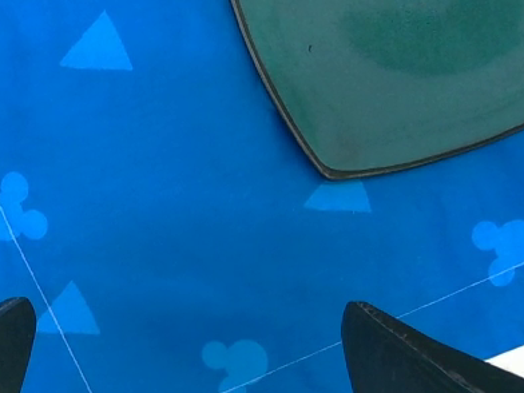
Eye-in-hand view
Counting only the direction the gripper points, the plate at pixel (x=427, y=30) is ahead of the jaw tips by 16.0 cm.
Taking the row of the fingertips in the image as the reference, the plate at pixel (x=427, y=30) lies above it.
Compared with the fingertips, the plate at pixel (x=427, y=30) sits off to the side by 11.1 cm to the right.
